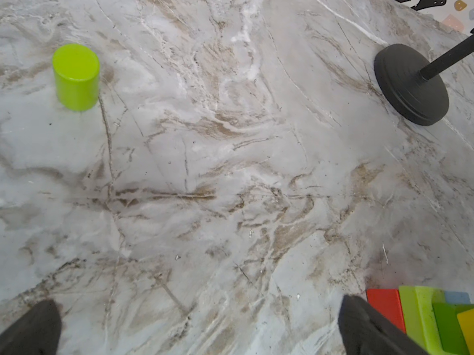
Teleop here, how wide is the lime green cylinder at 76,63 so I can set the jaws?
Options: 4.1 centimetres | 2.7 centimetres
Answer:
2.7 centimetres
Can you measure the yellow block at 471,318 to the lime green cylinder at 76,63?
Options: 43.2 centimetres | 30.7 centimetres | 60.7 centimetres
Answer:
30.7 centimetres
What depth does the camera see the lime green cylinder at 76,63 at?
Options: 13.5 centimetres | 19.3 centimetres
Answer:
19.3 centimetres
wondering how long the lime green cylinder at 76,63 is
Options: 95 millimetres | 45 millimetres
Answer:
45 millimetres
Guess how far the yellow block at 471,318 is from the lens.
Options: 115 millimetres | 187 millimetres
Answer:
187 millimetres
